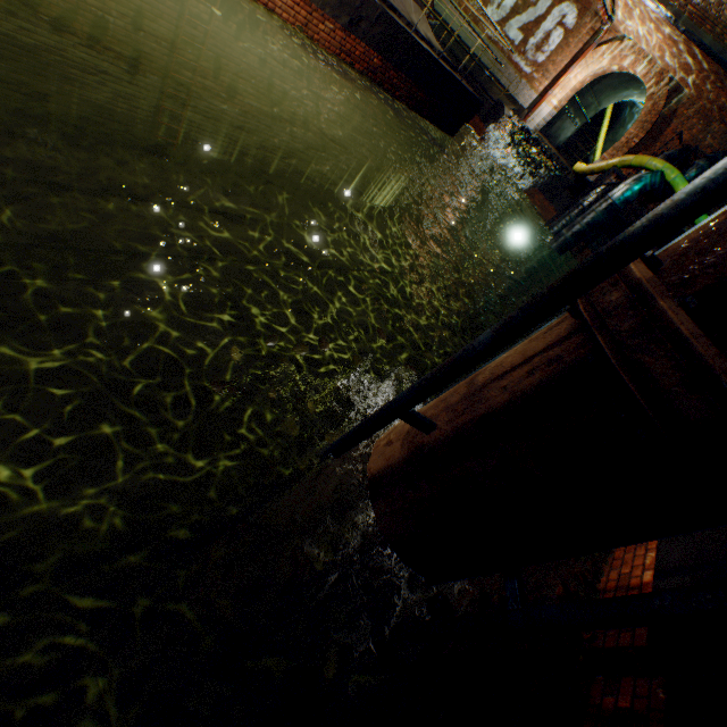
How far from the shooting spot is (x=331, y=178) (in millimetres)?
10938

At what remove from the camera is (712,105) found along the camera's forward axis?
41.1 ft

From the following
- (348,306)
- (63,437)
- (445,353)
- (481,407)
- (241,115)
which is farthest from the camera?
(445,353)

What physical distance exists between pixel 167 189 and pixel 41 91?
223 cm

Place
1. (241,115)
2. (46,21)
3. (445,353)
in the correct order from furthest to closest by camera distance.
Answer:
(445,353) → (241,115) → (46,21)

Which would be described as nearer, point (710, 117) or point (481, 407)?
point (481, 407)

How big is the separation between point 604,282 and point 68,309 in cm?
720

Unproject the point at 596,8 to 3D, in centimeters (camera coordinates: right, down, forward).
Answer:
(929, -1412, 1446)

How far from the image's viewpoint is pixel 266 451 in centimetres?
645

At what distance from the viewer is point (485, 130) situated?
15.8 meters

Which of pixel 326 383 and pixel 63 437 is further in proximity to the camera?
pixel 326 383

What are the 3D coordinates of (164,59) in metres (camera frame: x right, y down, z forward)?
(-3.57, -5.45, 6.52)

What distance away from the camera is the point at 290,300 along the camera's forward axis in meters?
9.15

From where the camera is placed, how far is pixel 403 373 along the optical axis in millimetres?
3133

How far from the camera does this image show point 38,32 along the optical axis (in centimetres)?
549

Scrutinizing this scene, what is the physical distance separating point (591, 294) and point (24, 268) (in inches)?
295

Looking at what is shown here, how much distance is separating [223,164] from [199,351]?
4.86 meters

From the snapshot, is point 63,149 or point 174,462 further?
point 63,149

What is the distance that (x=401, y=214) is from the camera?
16547mm

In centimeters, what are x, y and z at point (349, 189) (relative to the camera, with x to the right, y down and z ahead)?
(-46, -561, 1170)

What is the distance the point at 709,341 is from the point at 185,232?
8.74 metres

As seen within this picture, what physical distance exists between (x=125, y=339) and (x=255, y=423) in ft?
8.47

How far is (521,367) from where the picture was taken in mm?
1637
